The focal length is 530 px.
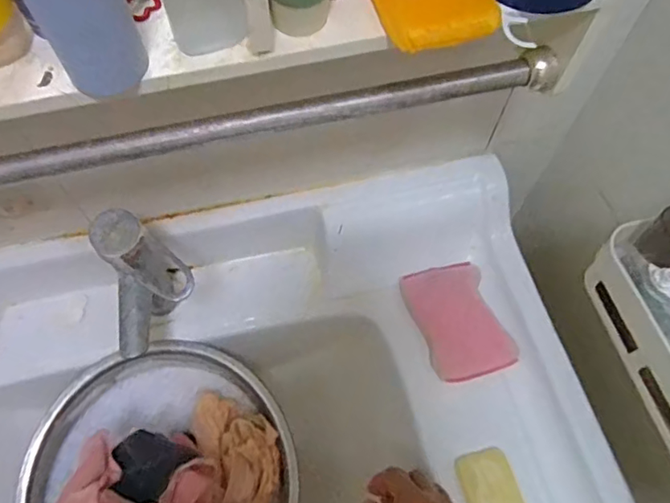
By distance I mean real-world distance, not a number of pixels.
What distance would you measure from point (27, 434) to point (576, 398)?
0.57 meters

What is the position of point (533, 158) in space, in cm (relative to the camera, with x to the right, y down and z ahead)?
(23.6, -11.5, 65.5)

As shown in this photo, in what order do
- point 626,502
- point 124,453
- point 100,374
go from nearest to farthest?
point 124,453, point 626,502, point 100,374

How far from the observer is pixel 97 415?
59.1cm

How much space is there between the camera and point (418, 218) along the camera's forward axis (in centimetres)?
60.7

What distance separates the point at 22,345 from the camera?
23.44 inches

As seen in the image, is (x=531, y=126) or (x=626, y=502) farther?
(x=531, y=126)

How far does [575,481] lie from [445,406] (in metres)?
0.13

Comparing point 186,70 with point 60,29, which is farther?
point 186,70

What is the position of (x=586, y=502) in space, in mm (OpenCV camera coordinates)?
(221, 219, 534)

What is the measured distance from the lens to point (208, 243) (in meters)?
0.62

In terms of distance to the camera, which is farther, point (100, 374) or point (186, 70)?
point (100, 374)

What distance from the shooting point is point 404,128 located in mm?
583

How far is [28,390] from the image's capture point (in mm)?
596

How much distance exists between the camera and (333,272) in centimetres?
61.3

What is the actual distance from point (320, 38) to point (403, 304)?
369mm

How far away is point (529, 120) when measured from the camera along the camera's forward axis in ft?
2.04

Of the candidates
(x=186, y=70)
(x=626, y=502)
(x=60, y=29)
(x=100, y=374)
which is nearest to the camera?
(x=60, y=29)

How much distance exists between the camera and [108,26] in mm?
243

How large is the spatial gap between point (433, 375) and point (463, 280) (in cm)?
10.5

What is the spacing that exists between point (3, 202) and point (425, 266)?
0.44 meters

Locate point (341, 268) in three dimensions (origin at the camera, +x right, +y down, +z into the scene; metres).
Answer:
(0.004, 0.016, 0.613)

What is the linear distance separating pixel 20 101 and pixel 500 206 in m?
0.49
